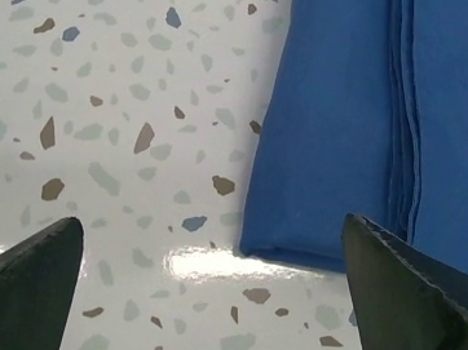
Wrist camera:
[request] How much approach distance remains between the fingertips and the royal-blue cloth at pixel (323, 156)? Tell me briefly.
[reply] Approx. 15.6 cm.
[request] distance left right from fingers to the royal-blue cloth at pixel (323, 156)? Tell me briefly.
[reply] About 7.0 cm to the right.
